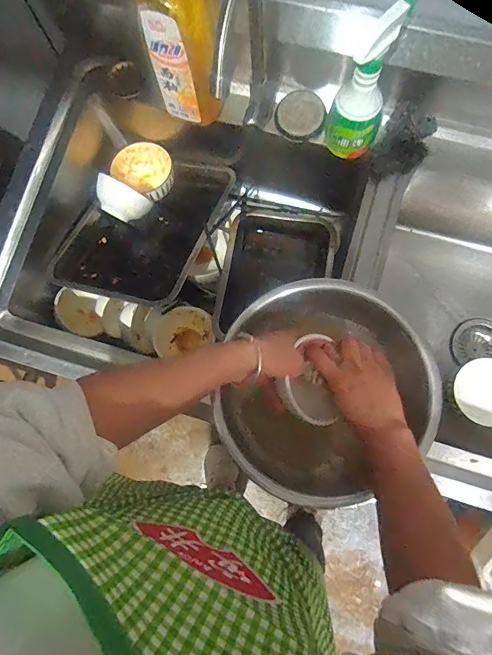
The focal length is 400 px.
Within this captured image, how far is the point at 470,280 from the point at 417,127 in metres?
0.386

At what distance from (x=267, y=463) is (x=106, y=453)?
28.8 centimetres

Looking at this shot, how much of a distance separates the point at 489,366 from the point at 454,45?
1.585ft

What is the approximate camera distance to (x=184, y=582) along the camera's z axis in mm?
234

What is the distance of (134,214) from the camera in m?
0.786

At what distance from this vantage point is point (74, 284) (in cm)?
71.3

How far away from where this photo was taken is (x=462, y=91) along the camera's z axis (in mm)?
584

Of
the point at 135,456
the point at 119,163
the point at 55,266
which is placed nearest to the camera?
the point at 55,266

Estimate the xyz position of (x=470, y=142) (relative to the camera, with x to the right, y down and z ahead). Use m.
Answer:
(0.350, -0.288, 0.637)

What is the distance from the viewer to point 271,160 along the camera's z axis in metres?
0.807

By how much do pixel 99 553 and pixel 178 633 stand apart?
0.187 feet

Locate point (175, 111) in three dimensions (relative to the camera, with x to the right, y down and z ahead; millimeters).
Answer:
(-112, -341, 648)

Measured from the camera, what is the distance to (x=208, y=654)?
197 mm

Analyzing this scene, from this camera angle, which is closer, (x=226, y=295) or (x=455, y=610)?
(x=455, y=610)

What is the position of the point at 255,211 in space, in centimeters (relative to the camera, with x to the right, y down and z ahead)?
(1.8, -21.6, 75.6)

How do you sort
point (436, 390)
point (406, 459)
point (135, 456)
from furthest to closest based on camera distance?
point (135, 456) → point (436, 390) → point (406, 459)

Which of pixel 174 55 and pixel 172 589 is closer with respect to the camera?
pixel 172 589

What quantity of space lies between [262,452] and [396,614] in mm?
298

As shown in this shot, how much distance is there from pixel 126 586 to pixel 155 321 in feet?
1.811

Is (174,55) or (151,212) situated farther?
(151,212)

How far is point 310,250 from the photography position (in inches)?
36.03

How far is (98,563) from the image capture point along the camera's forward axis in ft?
0.665

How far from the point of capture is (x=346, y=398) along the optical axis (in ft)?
1.521
